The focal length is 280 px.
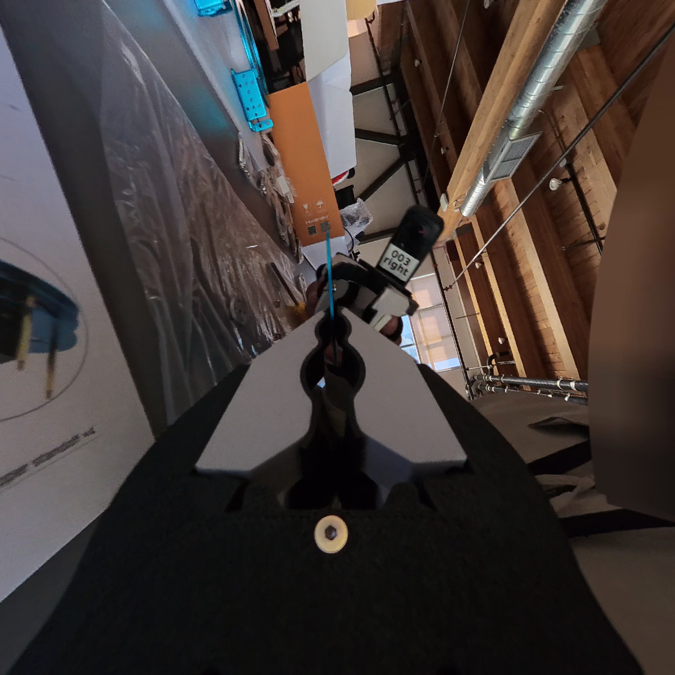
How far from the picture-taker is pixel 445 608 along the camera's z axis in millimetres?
42

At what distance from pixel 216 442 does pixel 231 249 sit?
7.16 inches

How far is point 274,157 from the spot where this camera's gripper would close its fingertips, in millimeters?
378

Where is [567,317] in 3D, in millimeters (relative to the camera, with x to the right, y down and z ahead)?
(2798, -245, 3438)

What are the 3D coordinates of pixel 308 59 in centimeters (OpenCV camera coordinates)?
(-5.3, -49.9, 50.9)

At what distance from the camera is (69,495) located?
0.244 ft

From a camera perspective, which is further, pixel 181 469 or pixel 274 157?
pixel 274 157

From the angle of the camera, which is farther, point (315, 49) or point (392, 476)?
point (315, 49)

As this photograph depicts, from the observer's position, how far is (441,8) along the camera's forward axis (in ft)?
16.195

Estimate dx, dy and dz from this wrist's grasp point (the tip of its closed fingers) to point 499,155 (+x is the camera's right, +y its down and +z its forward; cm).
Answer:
(181.9, -203.4, 303.0)

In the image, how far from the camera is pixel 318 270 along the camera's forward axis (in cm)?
33.6

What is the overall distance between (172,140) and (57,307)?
0.416 feet

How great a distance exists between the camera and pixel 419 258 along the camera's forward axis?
0.319m

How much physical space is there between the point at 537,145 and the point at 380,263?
4.662m

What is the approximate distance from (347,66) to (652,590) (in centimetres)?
111.2

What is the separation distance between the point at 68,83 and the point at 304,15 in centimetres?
63.4

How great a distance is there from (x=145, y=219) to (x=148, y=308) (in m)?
0.044

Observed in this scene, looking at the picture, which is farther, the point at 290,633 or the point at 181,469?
the point at 181,469

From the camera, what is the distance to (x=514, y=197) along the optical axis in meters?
3.783

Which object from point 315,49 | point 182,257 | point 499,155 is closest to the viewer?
point 182,257

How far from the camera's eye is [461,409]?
0.260 ft

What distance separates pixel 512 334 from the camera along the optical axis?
4.648m

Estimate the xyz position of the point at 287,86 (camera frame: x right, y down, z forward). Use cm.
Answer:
(-47.2, -235.2, 265.2)

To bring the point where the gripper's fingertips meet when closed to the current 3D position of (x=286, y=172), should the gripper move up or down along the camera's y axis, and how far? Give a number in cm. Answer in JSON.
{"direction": "up", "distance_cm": 28.1}

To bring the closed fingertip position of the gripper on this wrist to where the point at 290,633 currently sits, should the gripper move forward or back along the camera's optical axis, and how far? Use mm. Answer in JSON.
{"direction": "back", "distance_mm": 113}

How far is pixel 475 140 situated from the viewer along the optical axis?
3.679m

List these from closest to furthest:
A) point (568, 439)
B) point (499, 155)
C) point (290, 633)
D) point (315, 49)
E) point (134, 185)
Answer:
point (290, 633), point (134, 185), point (568, 439), point (315, 49), point (499, 155)
